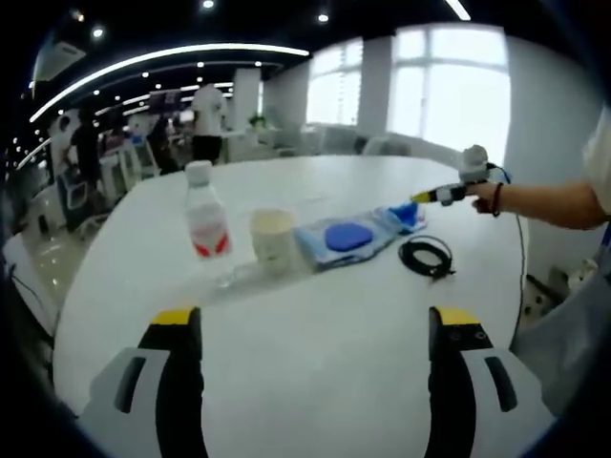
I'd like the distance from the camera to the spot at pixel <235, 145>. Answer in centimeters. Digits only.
269.8

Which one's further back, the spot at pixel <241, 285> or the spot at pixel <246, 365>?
spot at pixel <241, 285>

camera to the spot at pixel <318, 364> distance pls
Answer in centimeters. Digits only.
18.0

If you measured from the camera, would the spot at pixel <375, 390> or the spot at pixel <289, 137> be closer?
spot at pixel <375, 390>

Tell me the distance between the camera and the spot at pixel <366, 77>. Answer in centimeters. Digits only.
256.3

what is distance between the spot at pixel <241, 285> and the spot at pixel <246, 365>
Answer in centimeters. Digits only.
12.6

